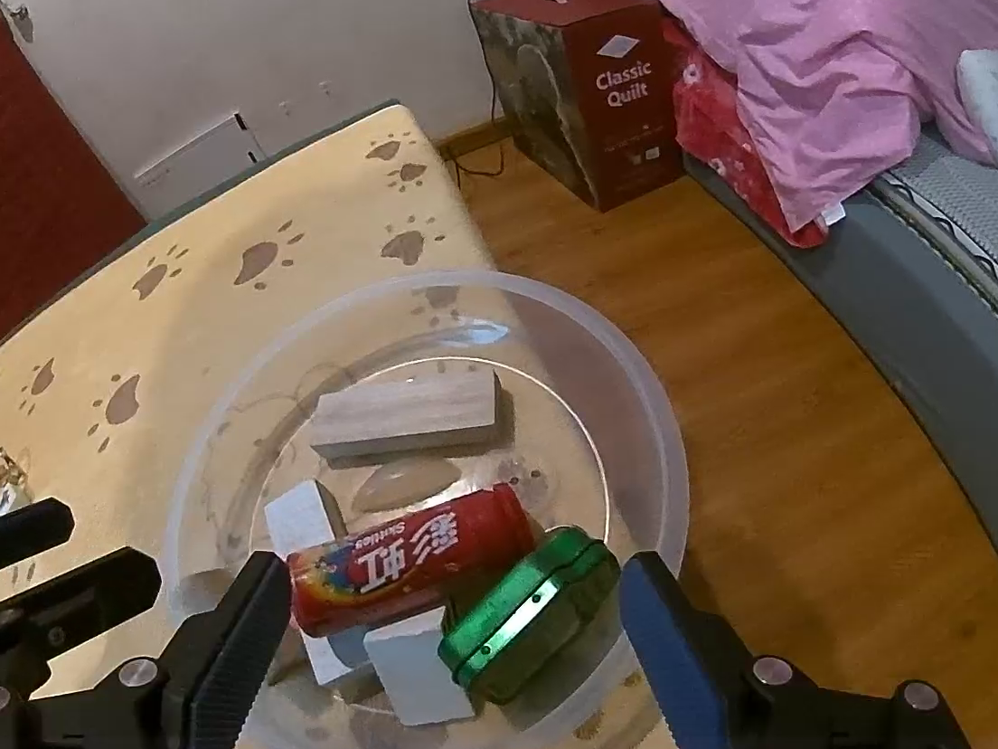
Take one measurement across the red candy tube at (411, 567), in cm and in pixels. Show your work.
Real size ~ 3.4 cm
Opposite edges: (395, 520), (425, 609)
Size in the image = sqrt((425 - 395)**2 + (609 - 520)**2) = 94 px
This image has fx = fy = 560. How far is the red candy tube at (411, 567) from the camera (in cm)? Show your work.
Depth = focal length * real size / size in the image = 560 * 3.4 / 94 = 20.3 cm
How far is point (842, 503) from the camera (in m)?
0.785
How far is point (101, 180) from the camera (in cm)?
131.6
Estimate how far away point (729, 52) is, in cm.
86.6
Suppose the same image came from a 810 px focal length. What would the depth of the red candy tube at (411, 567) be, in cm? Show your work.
Depth = focal length * real size / size in the image = 810 * 3.4 / 94 = 29.3 cm
